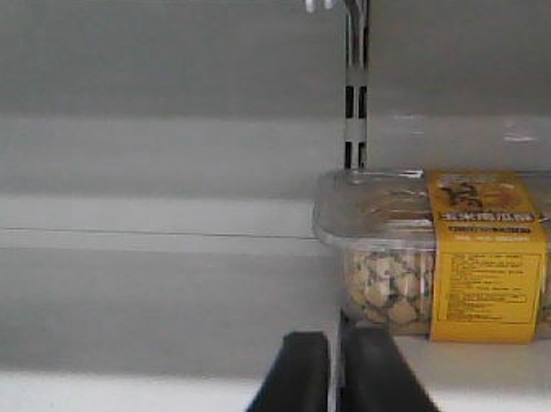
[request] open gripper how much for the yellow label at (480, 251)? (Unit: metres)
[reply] I'd put it at 0.073 metres.
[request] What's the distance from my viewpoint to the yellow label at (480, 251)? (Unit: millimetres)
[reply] Approximately 532 millimetres.
